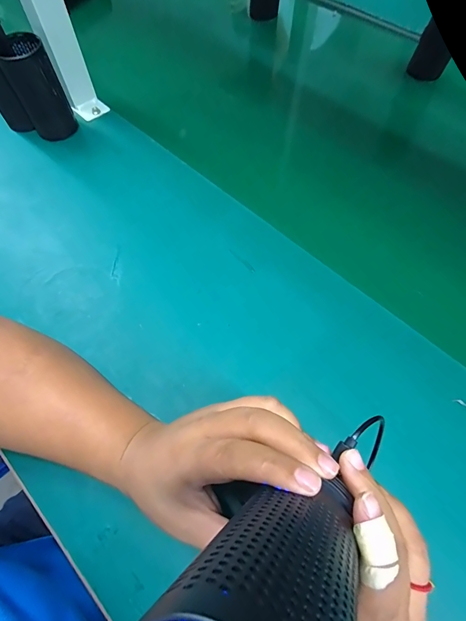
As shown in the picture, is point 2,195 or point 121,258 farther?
point 2,195

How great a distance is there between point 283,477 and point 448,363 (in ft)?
0.787

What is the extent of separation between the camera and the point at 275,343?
0.340m

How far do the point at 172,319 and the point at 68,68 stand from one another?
383 mm

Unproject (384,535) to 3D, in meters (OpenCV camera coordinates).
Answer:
(0.064, 0.097, 0.144)

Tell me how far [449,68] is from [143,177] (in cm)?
50.6

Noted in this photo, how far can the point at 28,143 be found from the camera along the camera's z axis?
0.463m

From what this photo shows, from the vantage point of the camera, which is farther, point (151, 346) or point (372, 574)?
point (151, 346)

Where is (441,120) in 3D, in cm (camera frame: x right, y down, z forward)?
(35.5, -32.4, 58.0)

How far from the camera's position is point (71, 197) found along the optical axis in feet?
1.375

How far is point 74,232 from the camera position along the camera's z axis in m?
0.390

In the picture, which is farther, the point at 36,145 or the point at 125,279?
the point at 36,145

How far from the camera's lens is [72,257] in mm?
372

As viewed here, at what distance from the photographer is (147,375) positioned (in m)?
0.311

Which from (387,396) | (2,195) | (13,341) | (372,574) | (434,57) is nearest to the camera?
(372,574)

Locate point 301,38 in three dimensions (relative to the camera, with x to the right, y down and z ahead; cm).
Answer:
(14.8, -59.2, 73.7)

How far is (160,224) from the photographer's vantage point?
0.389 meters

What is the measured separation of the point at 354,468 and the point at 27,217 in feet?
1.418

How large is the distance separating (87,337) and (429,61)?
0.645 metres

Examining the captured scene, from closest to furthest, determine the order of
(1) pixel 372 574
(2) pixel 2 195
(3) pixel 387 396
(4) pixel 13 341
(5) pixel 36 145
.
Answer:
1. (1) pixel 372 574
2. (4) pixel 13 341
3. (3) pixel 387 396
4. (2) pixel 2 195
5. (5) pixel 36 145

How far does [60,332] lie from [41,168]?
256 millimetres

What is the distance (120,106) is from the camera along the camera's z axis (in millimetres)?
761

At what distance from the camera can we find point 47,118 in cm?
43.5
